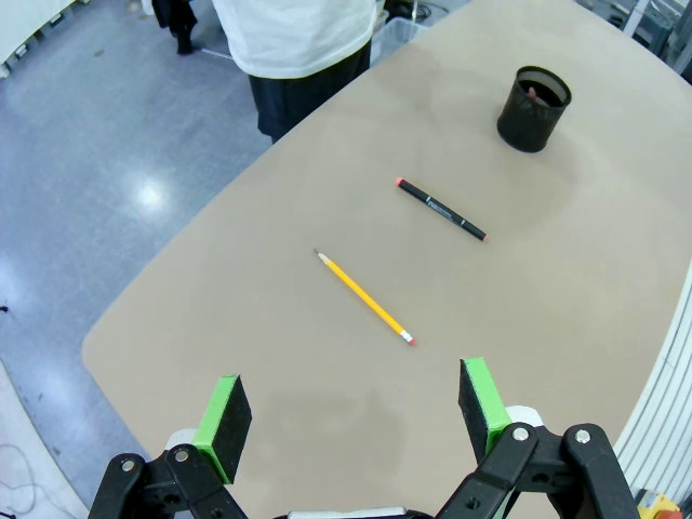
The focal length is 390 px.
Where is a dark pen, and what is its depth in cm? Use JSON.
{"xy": [442, 209], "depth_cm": 47.7}
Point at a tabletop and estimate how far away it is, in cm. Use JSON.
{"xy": [562, 325], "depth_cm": 42.7}
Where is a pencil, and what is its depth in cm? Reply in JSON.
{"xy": [364, 300], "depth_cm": 44.3}
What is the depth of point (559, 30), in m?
0.630
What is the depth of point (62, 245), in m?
1.560
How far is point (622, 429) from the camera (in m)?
0.374
